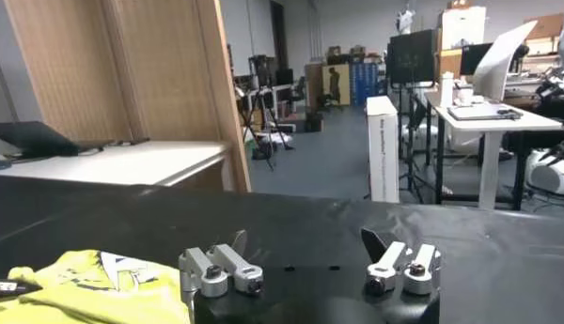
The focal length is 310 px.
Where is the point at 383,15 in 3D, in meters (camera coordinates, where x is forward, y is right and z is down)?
(6.276, 2.072, -2.998)

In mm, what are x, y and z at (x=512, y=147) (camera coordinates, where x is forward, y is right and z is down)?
(3080, 2363, -143)

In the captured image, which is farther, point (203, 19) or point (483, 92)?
point (483, 92)

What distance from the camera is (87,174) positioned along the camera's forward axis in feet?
3.771

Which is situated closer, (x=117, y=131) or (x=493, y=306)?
(x=493, y=306)

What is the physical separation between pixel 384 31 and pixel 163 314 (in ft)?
22.861

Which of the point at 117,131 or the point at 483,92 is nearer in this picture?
the point at 117,131

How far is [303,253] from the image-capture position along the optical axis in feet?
1.692

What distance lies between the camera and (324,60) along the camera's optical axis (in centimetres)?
669.2

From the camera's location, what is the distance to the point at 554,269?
0.411 metres

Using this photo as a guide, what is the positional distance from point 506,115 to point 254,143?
338.8cm

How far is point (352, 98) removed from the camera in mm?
6552

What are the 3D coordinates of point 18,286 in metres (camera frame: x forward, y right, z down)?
(0.438, -0.368, 0.174)

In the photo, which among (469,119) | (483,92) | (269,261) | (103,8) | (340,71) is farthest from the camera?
(340,71)

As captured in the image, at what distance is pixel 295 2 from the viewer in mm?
6483

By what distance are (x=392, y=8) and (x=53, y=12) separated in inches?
243.12

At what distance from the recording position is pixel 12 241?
676 mm

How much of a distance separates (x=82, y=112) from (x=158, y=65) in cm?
55.6

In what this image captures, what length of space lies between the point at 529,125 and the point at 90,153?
6.298 ft

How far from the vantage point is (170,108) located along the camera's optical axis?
5.846ft

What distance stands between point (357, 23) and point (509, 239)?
6.713 metres

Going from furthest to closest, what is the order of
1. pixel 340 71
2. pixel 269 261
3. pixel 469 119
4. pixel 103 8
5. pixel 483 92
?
pixel 340 71 > pixel 483 92 > pixel 103 8 > pixel 469 119 > pixel 269 261

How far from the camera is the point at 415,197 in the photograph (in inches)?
97.50
